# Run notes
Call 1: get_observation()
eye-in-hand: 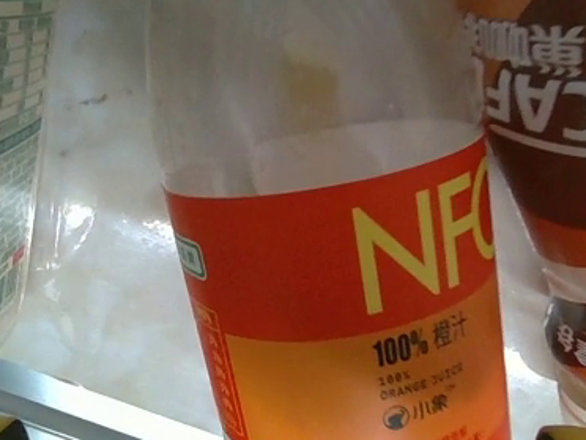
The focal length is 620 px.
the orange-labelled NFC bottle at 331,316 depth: 9.3 cm
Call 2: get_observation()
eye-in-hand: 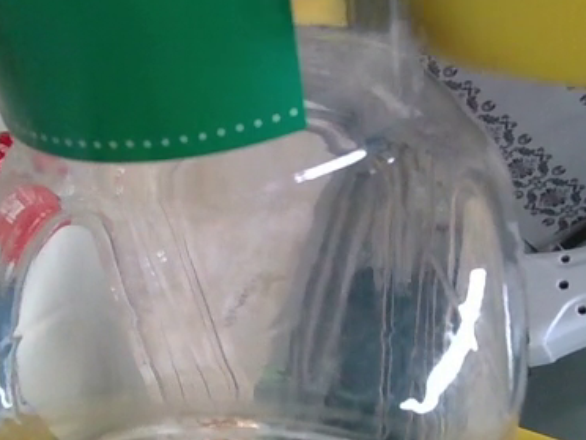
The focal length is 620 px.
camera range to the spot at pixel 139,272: 7.0 cm
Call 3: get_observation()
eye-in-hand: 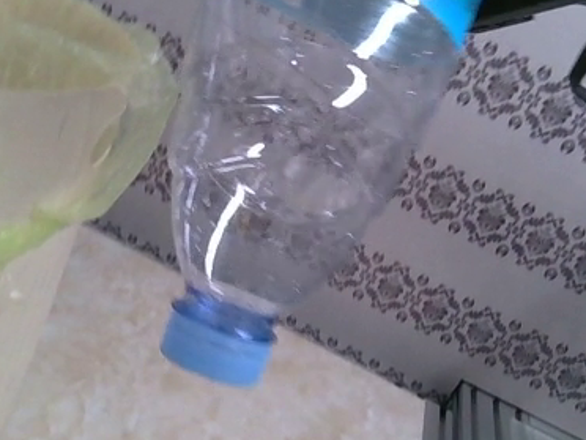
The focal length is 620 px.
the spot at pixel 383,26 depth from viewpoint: 16.1 cm
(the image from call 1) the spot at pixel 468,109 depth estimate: 10.1 cm
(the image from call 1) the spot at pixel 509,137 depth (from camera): 10.6 cm
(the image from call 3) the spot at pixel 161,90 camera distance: 35.3 cm
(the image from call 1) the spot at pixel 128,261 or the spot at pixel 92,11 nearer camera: The spot at pixel 92,11
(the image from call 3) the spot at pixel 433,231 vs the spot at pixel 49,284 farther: The spot at pixel 433,231
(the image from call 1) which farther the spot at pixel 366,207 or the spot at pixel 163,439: The spot at pixel 163,439
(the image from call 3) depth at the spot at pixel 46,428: 47.8 cm
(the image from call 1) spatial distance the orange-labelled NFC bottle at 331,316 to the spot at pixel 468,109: 4.0 cm
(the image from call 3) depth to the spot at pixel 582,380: 72.9 cm
